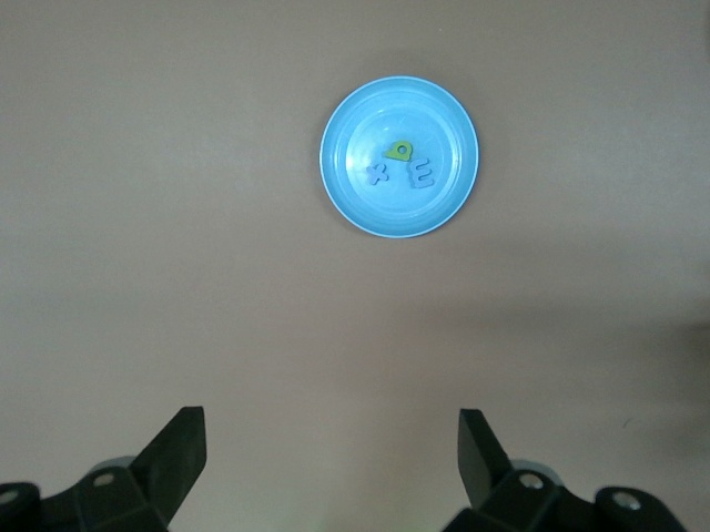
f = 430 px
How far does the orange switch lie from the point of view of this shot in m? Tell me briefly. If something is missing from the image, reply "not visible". not visible
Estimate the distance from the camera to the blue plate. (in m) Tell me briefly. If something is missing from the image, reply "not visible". That's 0.560 m.
